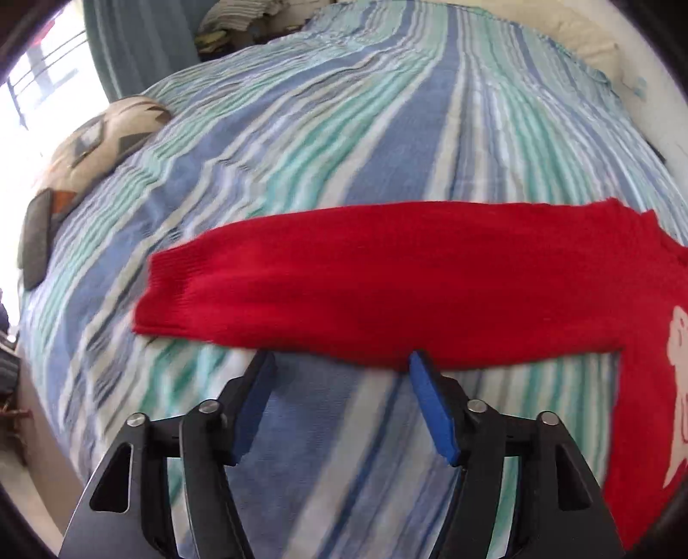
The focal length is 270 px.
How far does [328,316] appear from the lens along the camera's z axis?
0.12 meters

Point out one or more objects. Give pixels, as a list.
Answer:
- patterned cushion [99,145]

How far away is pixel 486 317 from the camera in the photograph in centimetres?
11.9

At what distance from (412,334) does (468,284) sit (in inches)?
1.65

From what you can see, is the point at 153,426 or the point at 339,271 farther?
the point at 339,271

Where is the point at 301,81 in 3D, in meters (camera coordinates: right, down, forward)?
(-0.059, -0.312, 0.315)

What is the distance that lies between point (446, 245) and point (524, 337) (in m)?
0.07

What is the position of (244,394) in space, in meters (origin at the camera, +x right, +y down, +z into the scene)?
(-0.032, 0.037, 0.079)

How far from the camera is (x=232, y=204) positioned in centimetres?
18.1

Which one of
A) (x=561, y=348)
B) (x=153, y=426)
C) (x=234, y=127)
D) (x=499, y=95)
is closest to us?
(x=153, y=426)

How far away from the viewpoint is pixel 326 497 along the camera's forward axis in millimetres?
88

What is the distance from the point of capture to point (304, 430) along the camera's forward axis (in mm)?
104

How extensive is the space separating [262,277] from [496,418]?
122 mm

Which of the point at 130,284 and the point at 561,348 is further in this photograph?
the point at 130,284

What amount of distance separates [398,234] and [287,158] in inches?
4.68

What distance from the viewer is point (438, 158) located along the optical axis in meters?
0.19

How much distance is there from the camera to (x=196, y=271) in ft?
0.48

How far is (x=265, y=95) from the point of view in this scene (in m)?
0.29
